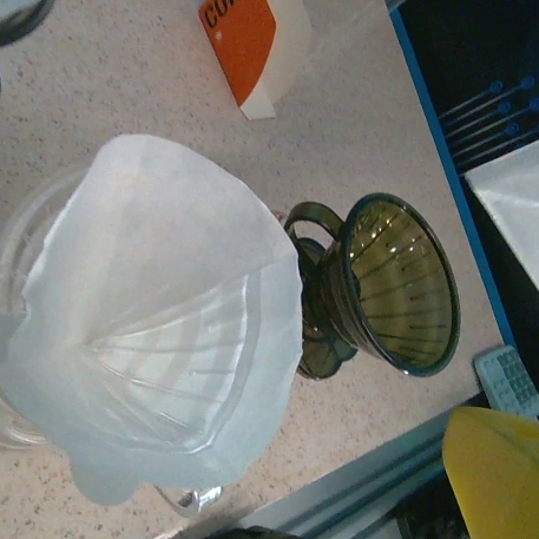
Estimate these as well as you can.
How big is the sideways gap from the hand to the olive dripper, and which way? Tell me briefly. 12.0 cm to the right, approximately.
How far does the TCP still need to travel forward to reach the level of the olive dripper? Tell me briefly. Roughly 19.7 cm ahead of the tips.
